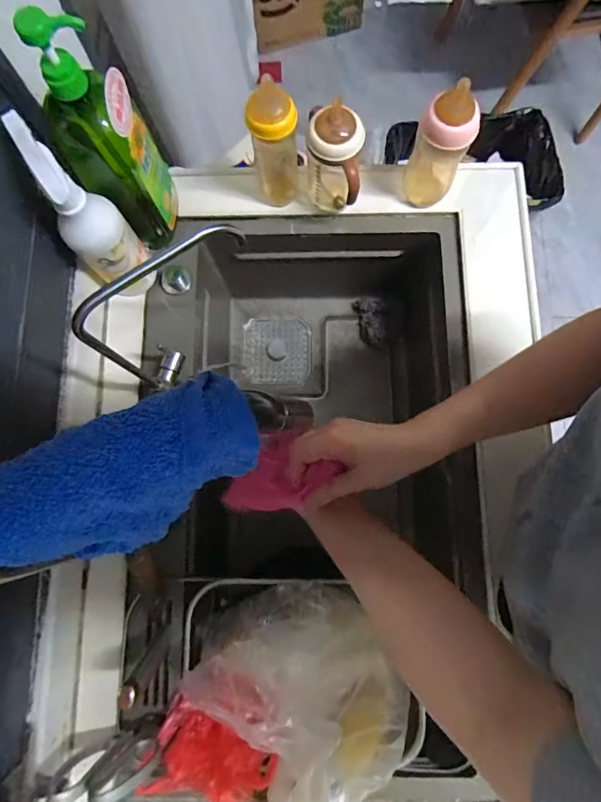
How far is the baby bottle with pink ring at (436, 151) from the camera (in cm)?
54.9
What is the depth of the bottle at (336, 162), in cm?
56.9
